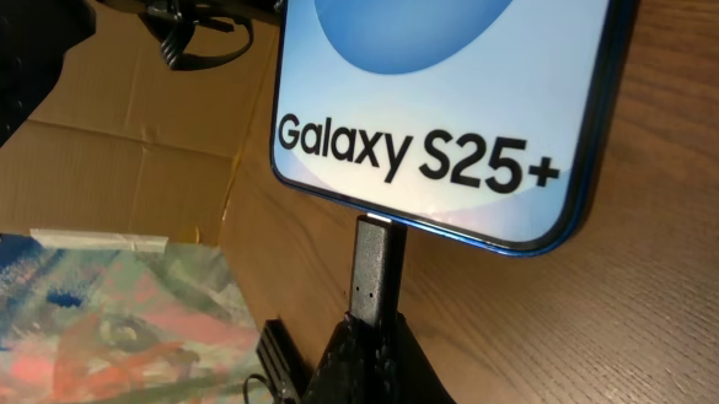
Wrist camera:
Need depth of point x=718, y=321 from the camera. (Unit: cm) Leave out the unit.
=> 20.8
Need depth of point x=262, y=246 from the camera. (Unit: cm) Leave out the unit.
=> 69.9
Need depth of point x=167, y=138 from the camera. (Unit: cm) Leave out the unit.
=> 76.8
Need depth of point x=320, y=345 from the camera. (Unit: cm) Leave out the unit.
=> 51.3
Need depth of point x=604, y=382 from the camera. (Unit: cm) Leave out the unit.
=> 24.7
